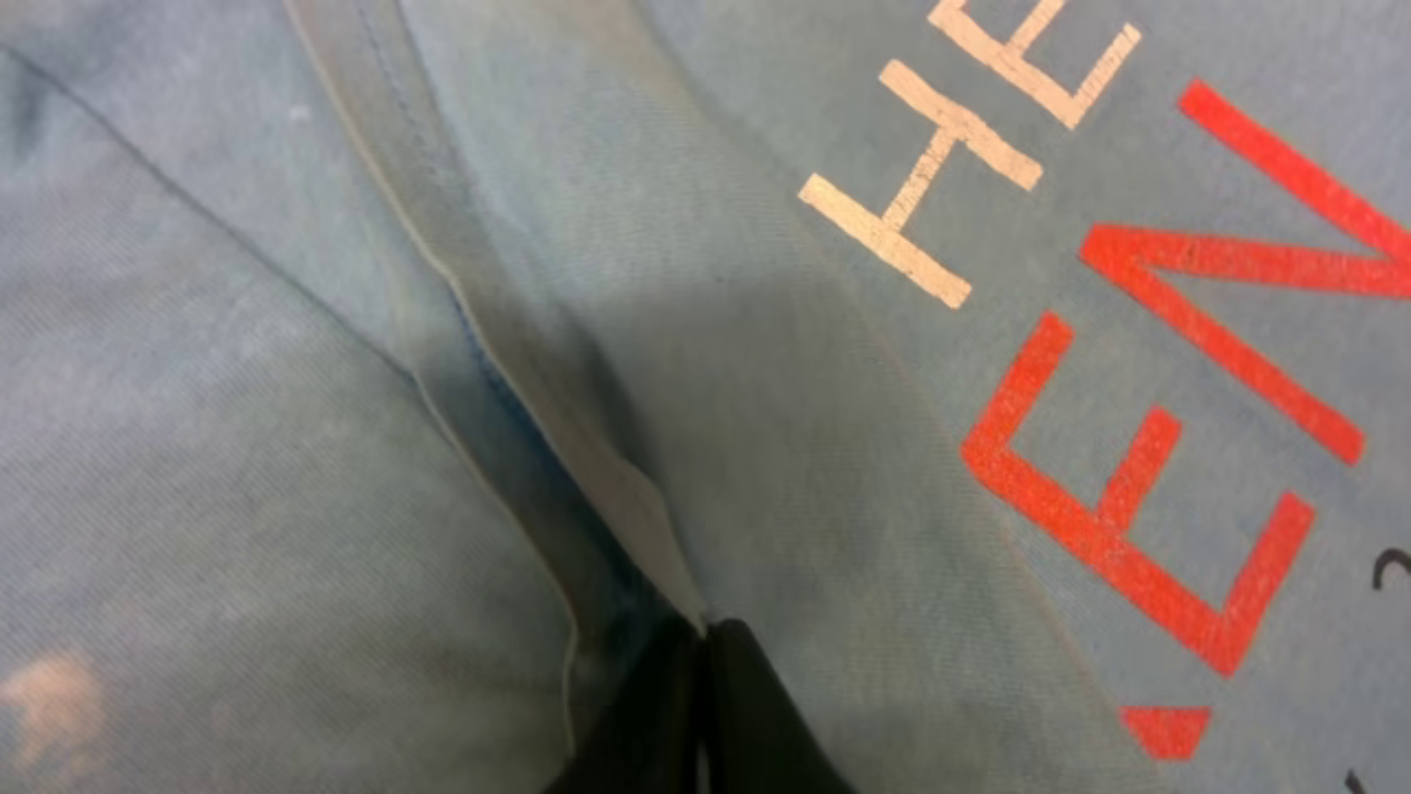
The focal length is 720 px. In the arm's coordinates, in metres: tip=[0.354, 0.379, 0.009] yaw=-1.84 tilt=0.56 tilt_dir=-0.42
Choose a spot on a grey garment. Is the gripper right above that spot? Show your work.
Grey garment: pixel (292, 497)
Going straight down, the gripper lands at: (690, 636)
Offset right in the image ≈ -0.059 m
Offset up in the image ≈ 0.021 m
Image right, in the arm's axes = (cos(yaw), sin(yaw)) = (cos(-1.84), sin(-1.84)) = (-0.266, -0.964)
Image up, in the arm's axes = (-sin(yaw), cos(yaw)) = (0.964, -0.266)
Move = offset right × image right + offset up × image up = -0.059 × (-0.266, -0.964) + 0.021 × (0.964, -0.266) = (0.036, 0.051) m
New position = tip + move = (0.354, 0.379) + (0.036, 0.051) = (0.390, 0.430) m
Length of the move = √(0.036² + 0.051²) = 0.062 m
Lined up (within 0.02 m)? 0.062 ≥ 0.02, so no
